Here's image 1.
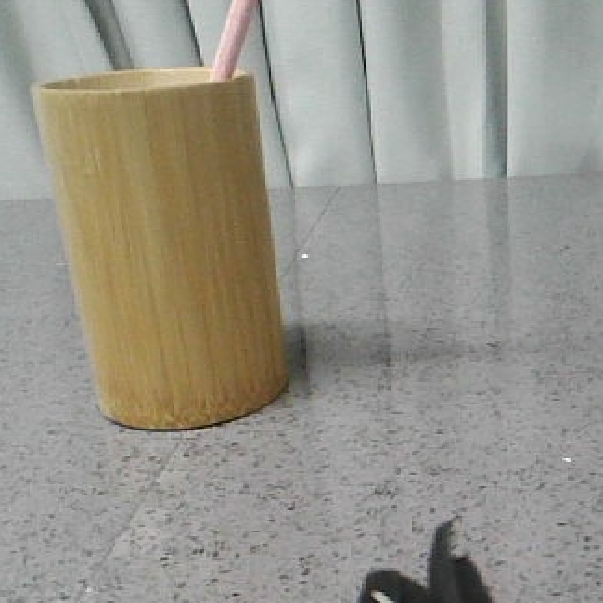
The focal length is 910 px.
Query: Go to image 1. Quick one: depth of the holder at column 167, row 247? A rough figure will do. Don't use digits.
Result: thirty-three centimetres
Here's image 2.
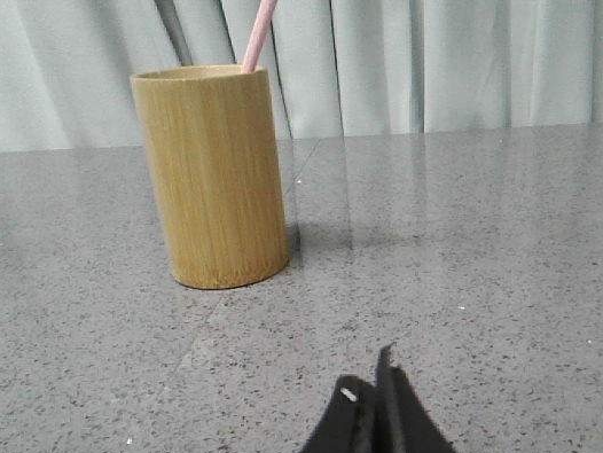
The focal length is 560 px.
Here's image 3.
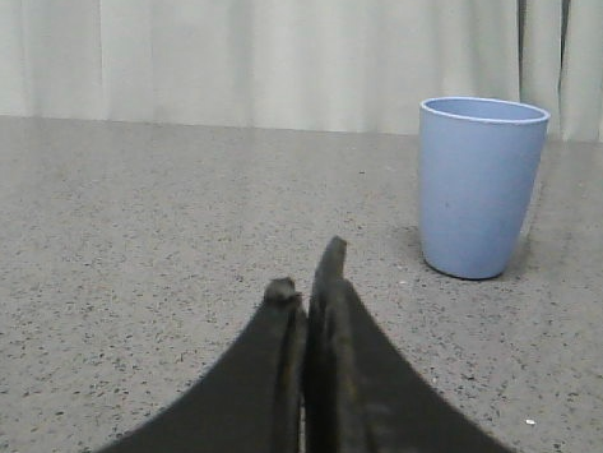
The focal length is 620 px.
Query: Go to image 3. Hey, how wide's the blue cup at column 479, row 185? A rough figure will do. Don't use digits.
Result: seven centimetres
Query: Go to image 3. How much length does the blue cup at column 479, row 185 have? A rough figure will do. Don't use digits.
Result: twelve centimetres
